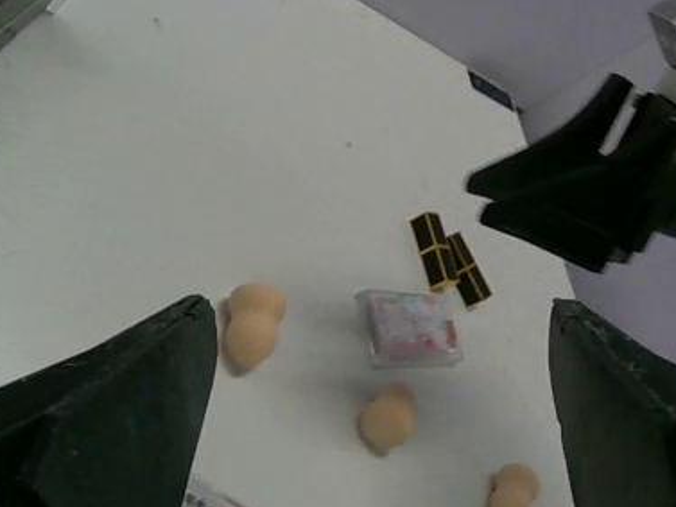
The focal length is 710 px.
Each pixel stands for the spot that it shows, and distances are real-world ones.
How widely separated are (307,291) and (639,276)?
21.17 inches

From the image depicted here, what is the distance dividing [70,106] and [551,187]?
309mm

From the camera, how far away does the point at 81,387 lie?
0.098 metres

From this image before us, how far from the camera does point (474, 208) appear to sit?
0.794 meters

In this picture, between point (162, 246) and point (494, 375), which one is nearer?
point (162, 246)

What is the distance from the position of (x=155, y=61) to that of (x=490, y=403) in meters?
0.422

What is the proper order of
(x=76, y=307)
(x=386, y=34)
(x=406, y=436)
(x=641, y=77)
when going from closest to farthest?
(x=76, y=307)
(x=406, y=436)
(x=386, y=34)
(x=641, y=77)

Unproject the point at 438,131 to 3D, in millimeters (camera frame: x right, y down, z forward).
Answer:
(118, -142, 811)

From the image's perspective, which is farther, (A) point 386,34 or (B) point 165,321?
(A) point 386,34

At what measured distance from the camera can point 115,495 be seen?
0.105 m

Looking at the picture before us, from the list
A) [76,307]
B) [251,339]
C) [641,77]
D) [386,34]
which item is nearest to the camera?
[76,307]

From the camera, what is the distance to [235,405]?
1.528 feet

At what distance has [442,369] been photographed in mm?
633

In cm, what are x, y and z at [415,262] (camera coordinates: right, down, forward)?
(7.5, 0.8, 67.2)

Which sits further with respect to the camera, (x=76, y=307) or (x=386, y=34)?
(x=386, y=34)

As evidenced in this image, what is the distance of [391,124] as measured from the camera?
0.743 metres

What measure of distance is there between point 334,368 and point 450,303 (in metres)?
0.185

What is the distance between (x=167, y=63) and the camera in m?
0.546

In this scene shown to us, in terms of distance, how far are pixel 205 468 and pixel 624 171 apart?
0.983 ft

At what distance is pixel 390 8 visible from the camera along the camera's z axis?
824 mm

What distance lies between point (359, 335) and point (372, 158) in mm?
197

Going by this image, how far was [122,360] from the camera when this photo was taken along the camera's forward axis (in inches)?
4.29

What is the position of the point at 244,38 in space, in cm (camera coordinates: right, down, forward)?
(-8.1, -19.0, 62.4)
